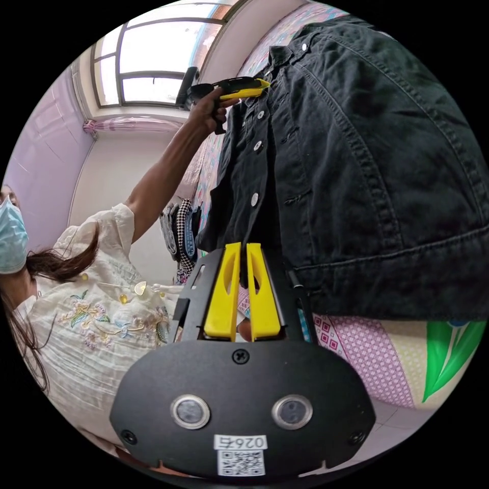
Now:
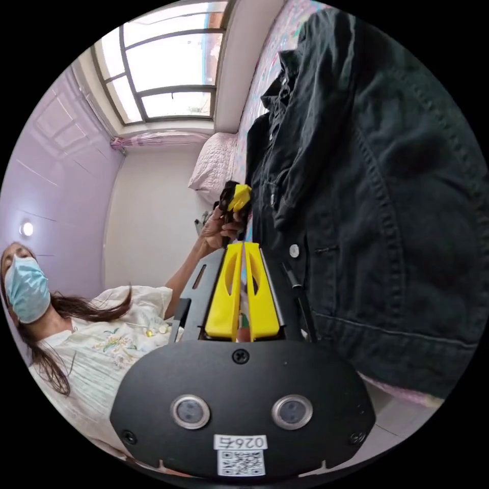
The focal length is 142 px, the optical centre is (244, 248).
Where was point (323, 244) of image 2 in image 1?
[294, 193]
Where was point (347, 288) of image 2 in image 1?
[326, 225]
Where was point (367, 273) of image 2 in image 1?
[347, 199]
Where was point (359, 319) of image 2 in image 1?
[348, 255]
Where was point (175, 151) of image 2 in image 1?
[146, 138]
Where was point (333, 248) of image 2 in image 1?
[305, 193]
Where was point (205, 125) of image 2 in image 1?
[180, 114]
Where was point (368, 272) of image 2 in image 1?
[348, 197]
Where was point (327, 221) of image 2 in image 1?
[298, 170]
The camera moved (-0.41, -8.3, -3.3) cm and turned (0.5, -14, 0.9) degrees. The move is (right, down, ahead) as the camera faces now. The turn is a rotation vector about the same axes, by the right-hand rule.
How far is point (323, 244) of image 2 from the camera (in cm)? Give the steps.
Same point in image 1: (294, 193)
Lens distortion: too large to triangulate
Estimated depth ~ 22.4 cm
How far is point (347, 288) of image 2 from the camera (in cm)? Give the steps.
Same point in image 1: (326, 225)
Lens distortion: too large to triangulate
Estimated depth ~ 16.2 cm
